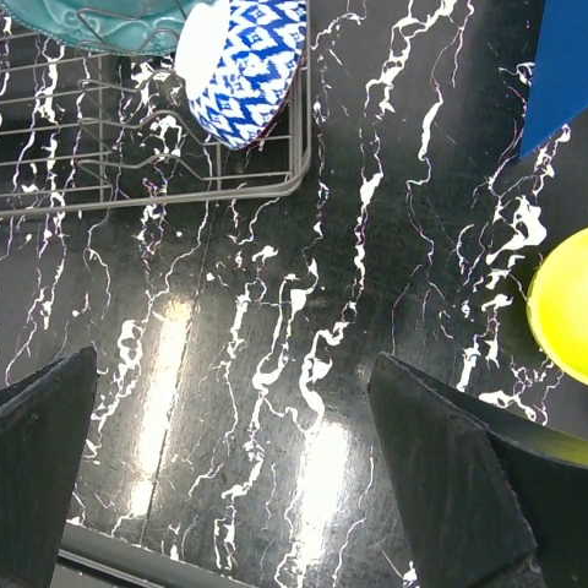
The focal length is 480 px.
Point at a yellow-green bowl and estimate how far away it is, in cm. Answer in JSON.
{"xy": [573, 309], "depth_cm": 34.6}
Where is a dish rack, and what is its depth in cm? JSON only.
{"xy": [12, 123], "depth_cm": 47.4}
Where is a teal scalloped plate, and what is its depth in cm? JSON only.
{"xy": [55, 18], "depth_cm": 38.8}
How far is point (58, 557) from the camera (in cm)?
45.8
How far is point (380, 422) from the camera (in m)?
0.138
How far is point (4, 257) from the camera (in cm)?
47.4
